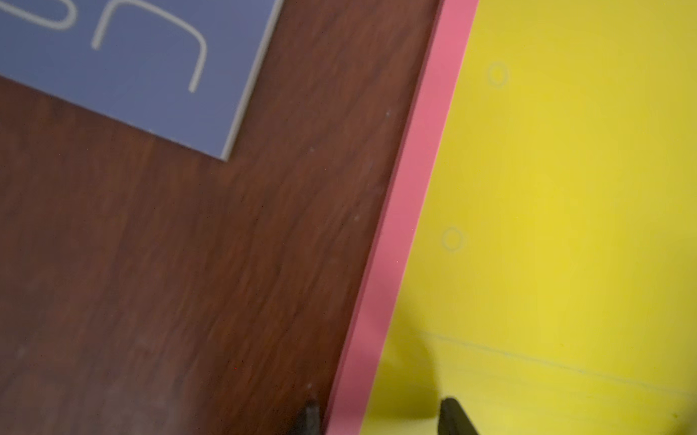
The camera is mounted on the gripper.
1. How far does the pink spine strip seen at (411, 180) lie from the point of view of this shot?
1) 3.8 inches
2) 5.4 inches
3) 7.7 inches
1
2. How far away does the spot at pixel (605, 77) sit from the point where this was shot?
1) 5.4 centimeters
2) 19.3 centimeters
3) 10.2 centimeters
3
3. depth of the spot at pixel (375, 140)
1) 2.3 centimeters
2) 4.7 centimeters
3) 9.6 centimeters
3
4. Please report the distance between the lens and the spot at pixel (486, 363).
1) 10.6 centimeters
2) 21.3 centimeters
1
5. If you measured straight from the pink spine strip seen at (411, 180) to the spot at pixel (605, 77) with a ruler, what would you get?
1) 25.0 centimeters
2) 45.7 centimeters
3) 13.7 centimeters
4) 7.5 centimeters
4
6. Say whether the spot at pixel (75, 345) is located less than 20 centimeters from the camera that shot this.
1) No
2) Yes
2
